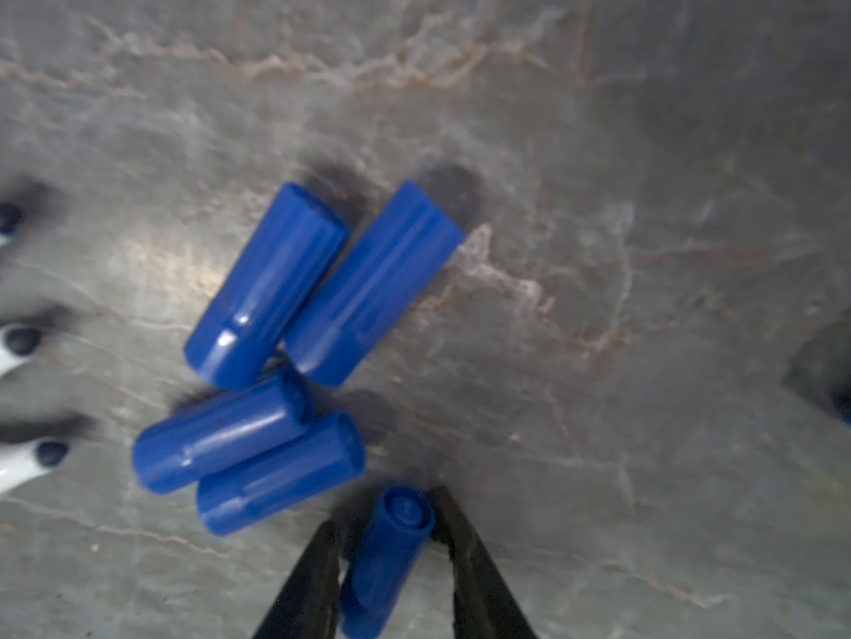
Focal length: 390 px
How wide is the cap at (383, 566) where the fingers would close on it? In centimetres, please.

1.2cm

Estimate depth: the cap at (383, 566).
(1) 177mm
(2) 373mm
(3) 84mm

3

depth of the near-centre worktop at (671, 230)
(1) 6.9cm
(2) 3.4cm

1

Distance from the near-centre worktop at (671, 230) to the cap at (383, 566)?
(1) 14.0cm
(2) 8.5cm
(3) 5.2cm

2

